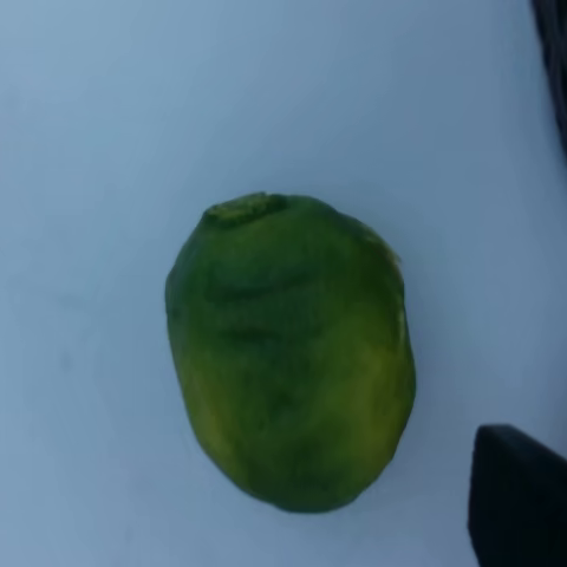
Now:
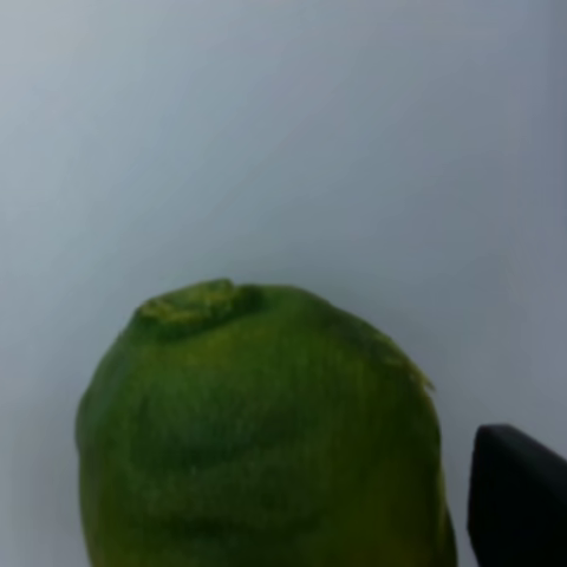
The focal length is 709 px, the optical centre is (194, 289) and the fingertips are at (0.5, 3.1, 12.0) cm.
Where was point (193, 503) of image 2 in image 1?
[243, 319]
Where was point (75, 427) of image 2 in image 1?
[165, 293]
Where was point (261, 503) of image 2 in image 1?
[285, 319]
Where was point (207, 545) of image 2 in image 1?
[252, 346]
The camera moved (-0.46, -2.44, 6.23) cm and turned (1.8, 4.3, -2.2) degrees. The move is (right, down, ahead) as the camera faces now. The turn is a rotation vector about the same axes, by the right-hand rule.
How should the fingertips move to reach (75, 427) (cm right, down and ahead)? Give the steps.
In image 1: (165, 293)
Lens distortion: small
With the camera's turn undone = (165, 293) rotated by (-1.8, -4.3, 2.2) degrees = (111, 313)
Parallax in y = 313 - 427 = -114 px
Pixels from centre = 313 - 289 = 24 px
Depth = (focal length * move down - pixels from centre * move ahead) / parallax = (709 * (-2.44) - 24 * 6.23) / (-114) = (-1729.96 - 149.52) / (-114) = -1879.48 / (-114) = 16.5 cm
Right of the camera = (x - centre x) * depth / focal length = (75 - 194) * 16.5 / 709 = -2.8 cm
Down from the camera = (y - centre y) * depth / focal length = (427 - 289) * 16.5 / 709 = 3.2 cm
From the fingertips = (right, down, depth) - fingertips = (-2.8, 3.2, 16.5) - (0.5, 3.1, 12.0) = (-3.3, 0.1, 4.5) cm
Between the fingers? no
